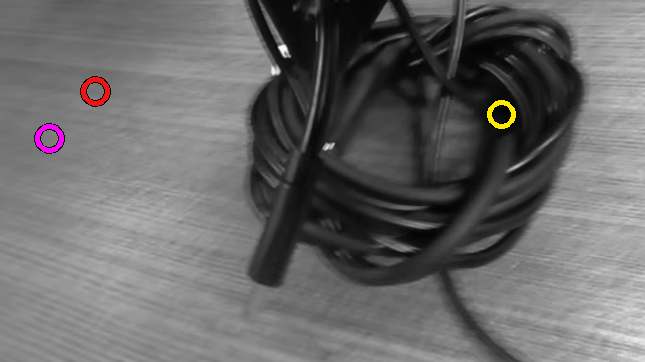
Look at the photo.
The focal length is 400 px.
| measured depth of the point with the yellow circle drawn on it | 12.2 centimetres |
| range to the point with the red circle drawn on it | 17.2 centimetres |
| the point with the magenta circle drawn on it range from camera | 17.0 centimetres |
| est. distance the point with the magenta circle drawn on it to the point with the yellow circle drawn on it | 18.1 centimetres |
